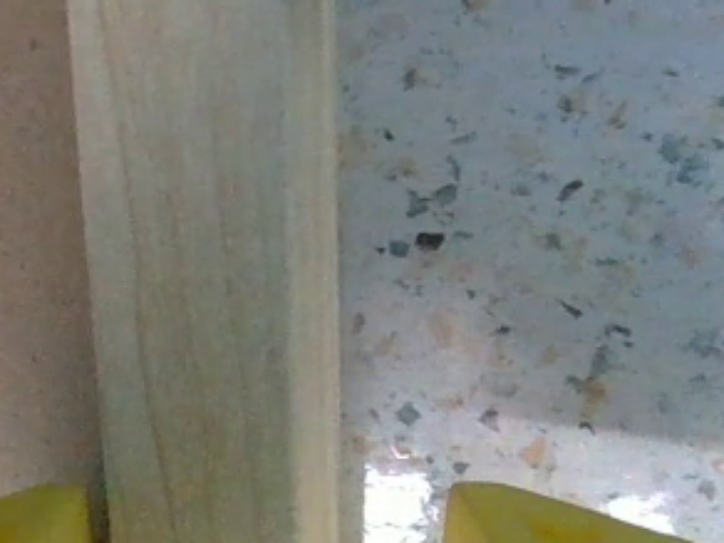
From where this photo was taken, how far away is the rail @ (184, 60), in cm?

I'd say 7.8 cm.

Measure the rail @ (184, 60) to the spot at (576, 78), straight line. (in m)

About 0.040 m apart.

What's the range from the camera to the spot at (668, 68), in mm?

The camera is 95 mm from the spot at (668, 68).

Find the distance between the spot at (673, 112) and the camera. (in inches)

3.8 in from the camera.

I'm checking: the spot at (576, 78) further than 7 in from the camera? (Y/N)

N.

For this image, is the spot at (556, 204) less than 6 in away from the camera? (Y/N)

Y.

